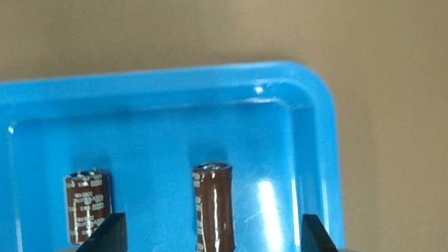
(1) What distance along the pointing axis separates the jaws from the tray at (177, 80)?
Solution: 3.8 centimeters
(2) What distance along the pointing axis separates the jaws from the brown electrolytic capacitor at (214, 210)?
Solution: 3.3 centimeters
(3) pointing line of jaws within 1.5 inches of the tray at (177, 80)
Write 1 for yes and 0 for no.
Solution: 0
